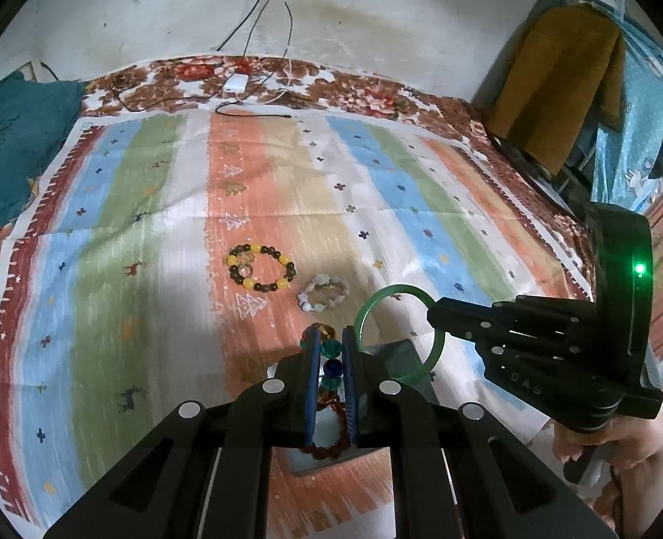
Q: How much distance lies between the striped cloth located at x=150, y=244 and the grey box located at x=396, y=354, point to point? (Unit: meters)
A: roughly 0.327 meters
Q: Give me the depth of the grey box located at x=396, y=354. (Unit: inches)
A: roughly 9.5 inches
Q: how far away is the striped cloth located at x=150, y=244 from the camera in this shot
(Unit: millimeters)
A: roughly 299 millimeters
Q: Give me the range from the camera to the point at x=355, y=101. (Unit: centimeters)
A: roughly 79.6 centimeters
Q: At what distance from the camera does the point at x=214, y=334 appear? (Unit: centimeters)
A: roughly 25.9 centimeters
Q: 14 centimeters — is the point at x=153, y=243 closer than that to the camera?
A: no
